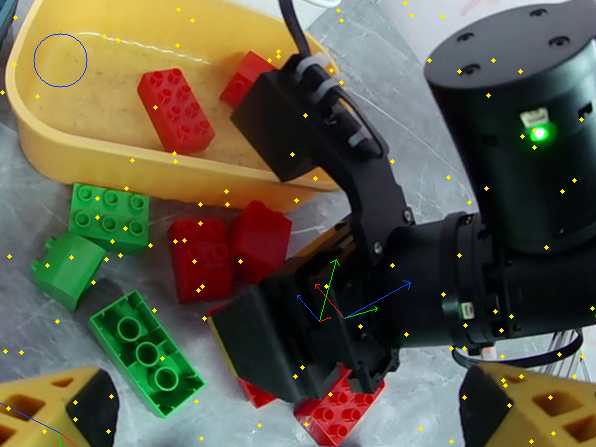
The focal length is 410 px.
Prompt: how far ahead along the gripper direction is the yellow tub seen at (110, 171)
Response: 131 millimetres.

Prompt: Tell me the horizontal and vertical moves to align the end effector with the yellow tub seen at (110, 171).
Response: 100 millimetres left, then 1 millimetre up.

